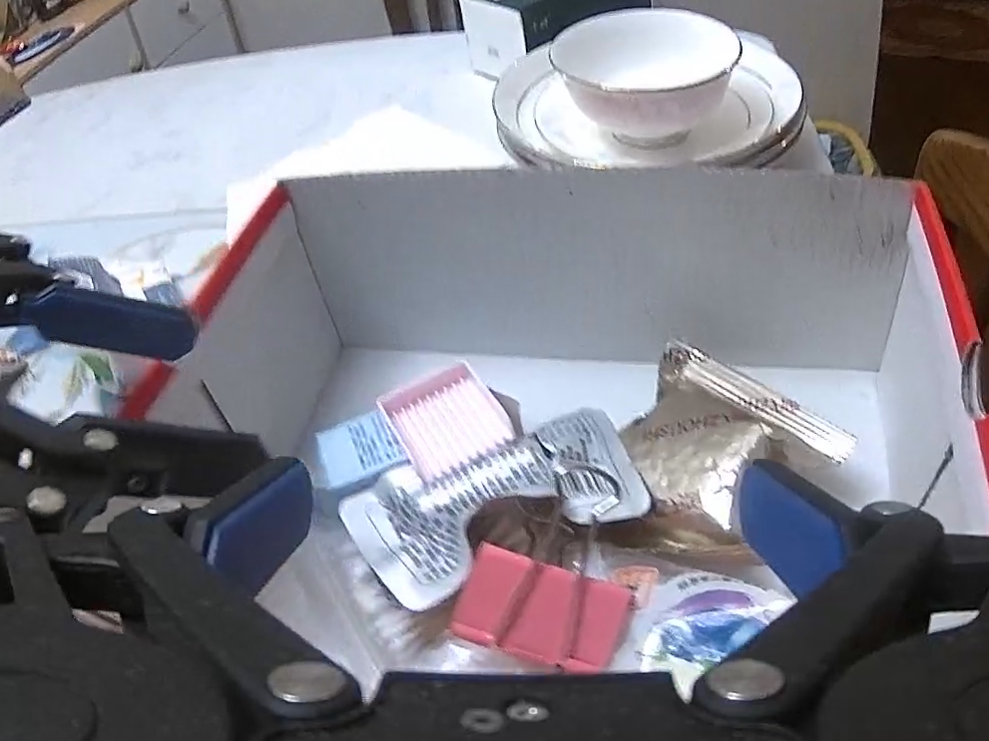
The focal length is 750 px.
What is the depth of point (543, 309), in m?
0.345
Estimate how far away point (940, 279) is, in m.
0.230
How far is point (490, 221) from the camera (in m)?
0.319
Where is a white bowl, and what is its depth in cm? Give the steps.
Location: (642, 56)
Endpoints: (563, 78), (729, 78)
Span in the image = 729 - 563 = 166 px
Physical span ≈ 9.3 cm
Distance = focal length × physical span / span in the image = 750 × 9.3 / 166 = 42.0 cm
